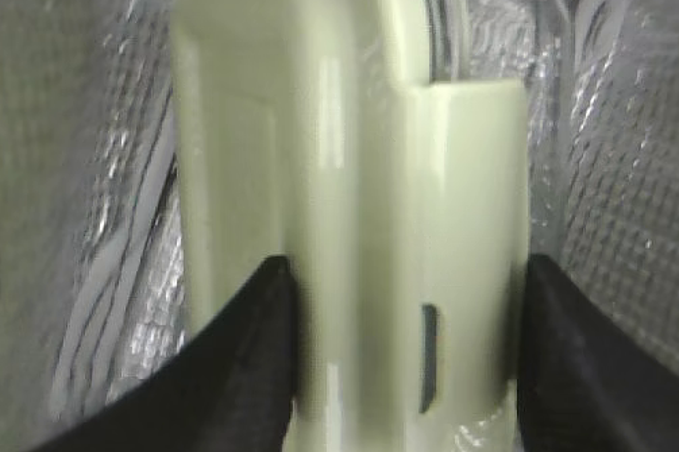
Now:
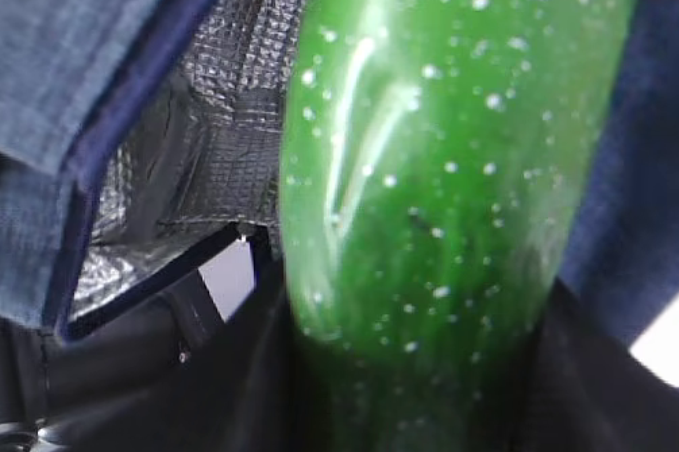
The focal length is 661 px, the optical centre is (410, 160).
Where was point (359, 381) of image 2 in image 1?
moved
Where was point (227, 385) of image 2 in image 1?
on the gripper
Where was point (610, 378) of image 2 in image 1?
on the gripper
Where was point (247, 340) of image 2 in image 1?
on the gripper
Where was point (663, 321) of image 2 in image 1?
out of view
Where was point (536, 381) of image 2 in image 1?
on the gripper
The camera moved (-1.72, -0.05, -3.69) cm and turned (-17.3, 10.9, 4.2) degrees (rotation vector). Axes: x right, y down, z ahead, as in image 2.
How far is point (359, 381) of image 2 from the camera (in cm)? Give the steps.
Match in image 1: it moved, so can't triangulate
Depth by eye ≈ 8.8 cm
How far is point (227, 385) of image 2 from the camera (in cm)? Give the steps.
Match in image 1: it moves with the camera, so can't triangulate
Depth by eye ≈ 7.7 cm
